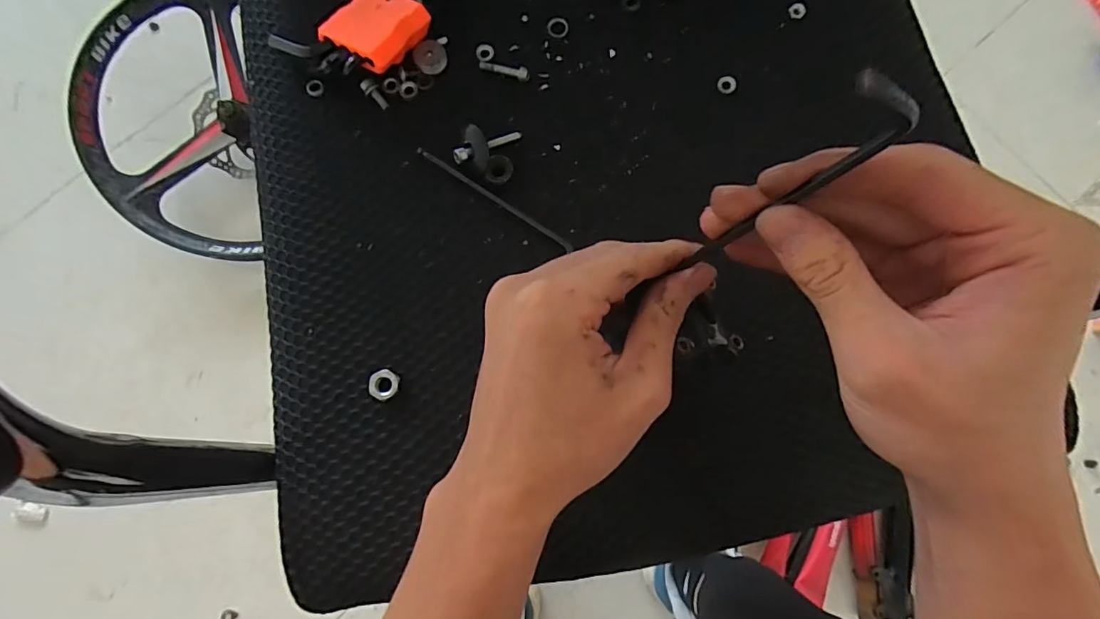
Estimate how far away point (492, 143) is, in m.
0.307
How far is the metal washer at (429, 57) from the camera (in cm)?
32.4
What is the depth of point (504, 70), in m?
0.322
